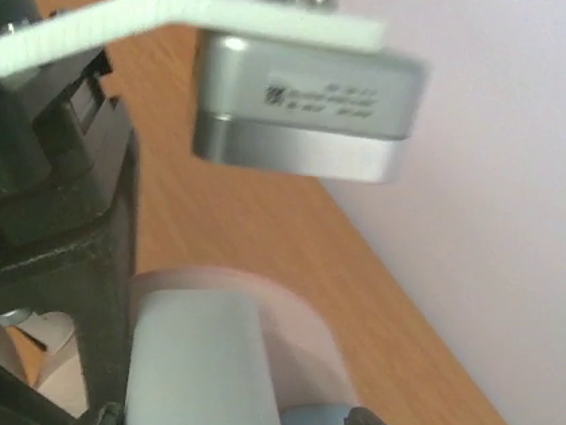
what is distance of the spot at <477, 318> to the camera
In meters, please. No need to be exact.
Around 0.55 m.

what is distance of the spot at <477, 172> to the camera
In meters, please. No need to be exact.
Around 0.49 m.

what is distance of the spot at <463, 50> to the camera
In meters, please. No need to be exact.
Around 0.45 m.

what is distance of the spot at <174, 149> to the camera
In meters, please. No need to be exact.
Around 0.50 m.

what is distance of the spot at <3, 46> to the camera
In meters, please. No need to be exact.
Around 0.08 m.

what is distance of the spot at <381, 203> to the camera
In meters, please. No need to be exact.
Around 0.56 m.

